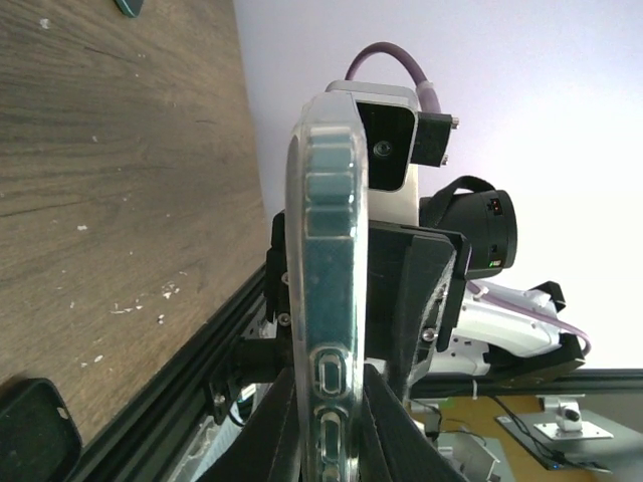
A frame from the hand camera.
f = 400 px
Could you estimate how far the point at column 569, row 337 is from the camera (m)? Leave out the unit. 0.412
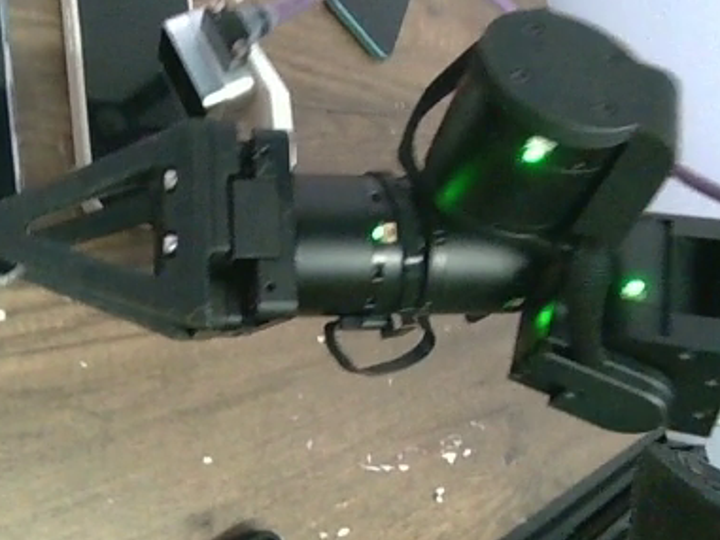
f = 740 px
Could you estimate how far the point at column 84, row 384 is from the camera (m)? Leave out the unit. 0.311
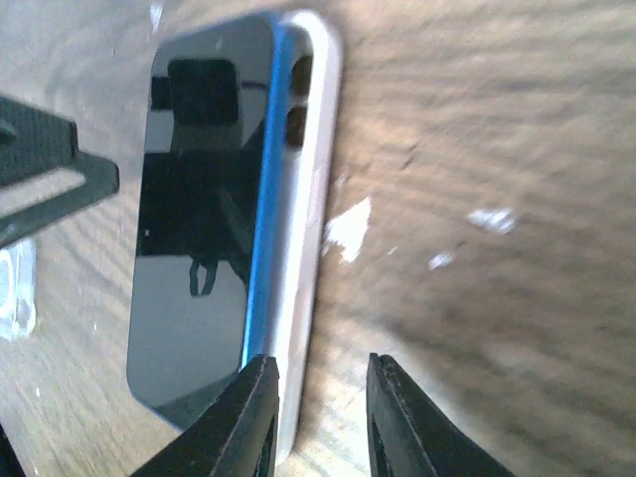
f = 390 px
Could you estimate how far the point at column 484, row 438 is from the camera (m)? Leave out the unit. 0.095
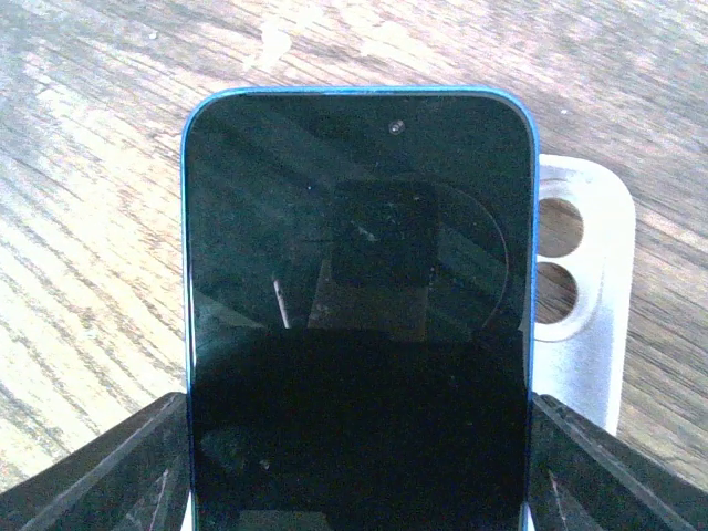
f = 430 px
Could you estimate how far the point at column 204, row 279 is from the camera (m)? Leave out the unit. 0.086
